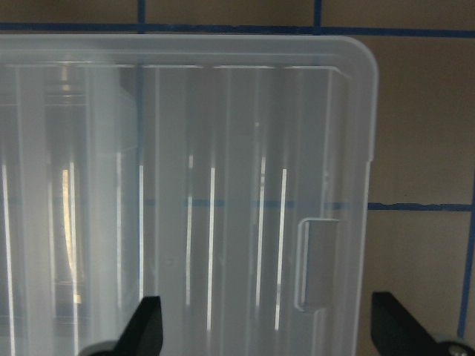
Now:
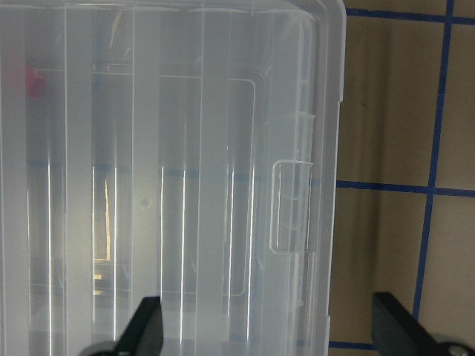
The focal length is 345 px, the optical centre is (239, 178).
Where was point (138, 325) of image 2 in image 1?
on the gripper
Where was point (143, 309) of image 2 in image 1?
on the gripper
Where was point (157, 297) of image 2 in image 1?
on the gripper
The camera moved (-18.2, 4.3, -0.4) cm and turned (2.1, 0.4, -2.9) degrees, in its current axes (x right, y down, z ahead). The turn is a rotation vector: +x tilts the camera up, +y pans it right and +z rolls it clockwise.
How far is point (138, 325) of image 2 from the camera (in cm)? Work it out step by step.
In image 1: it moves with the camera, so can't triangulate
Depth by eye ≈ 12.0 cm
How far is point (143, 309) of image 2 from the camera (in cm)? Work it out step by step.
In image 1: it moves with the camera, so can't triangulate
Depth by eye ≈ 13.2 cm
